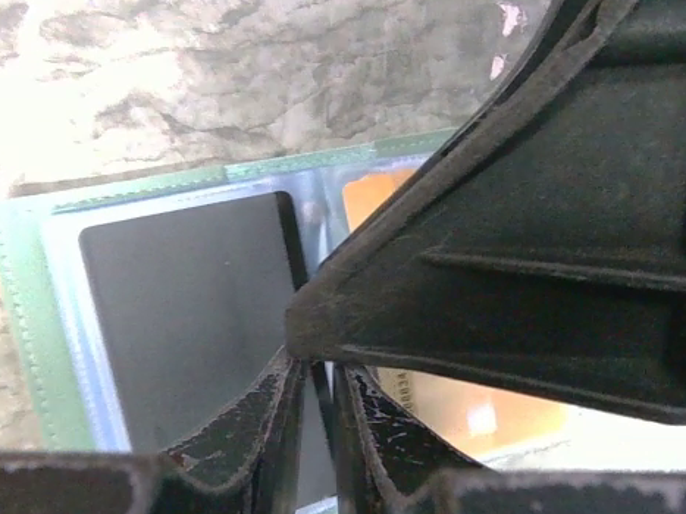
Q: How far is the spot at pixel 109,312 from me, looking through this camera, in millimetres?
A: 143 millimetres
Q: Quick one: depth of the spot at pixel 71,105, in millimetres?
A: 143 millimetres
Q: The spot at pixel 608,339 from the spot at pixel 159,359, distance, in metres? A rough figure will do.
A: 0.10 metres
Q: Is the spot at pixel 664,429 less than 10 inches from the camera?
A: yes
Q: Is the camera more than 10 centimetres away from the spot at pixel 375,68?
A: yes
